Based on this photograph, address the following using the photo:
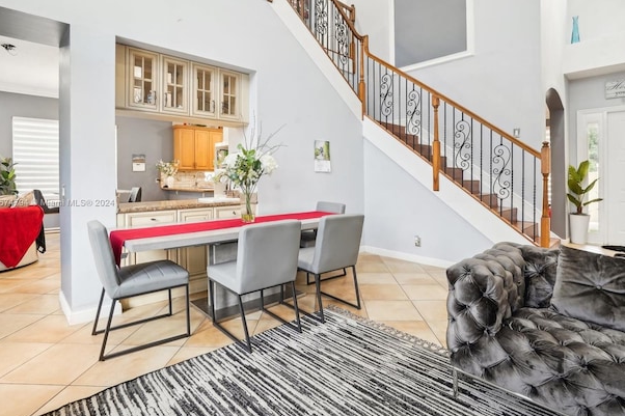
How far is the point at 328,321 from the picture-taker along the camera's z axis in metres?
2.85

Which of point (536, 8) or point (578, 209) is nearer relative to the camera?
point (536, 8)

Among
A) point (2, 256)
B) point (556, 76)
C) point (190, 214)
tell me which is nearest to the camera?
point (190, 214)

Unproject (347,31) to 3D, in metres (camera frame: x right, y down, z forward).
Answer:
(0.61, -3.12, 5.97)

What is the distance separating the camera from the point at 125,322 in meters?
2.86

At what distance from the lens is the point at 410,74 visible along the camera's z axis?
6.13 meters

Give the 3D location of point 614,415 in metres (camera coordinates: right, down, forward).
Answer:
(1.20, 0.83, 1.36)

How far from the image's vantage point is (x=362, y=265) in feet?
15.1

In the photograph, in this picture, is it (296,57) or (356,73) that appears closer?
(296,57)

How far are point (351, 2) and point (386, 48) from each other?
4.48 feet

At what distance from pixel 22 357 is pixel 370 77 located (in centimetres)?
605

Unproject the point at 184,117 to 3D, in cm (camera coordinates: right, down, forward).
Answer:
(-138, -97, 366)

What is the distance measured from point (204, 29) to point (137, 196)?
3.29 m

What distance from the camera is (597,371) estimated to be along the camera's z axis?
141cm

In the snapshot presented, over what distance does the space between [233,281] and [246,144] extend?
7.42ft

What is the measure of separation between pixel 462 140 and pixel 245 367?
15.8ft

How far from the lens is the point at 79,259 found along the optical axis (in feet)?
9.38

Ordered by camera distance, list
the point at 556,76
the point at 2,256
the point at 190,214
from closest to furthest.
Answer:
the point at 190,214, the point at 2,256, the point at 556,76

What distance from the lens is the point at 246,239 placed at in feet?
7.32

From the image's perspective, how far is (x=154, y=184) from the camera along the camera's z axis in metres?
7.78

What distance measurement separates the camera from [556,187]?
19.2 ft

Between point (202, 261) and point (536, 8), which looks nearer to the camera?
point (202, 261)

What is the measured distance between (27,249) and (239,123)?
333cm
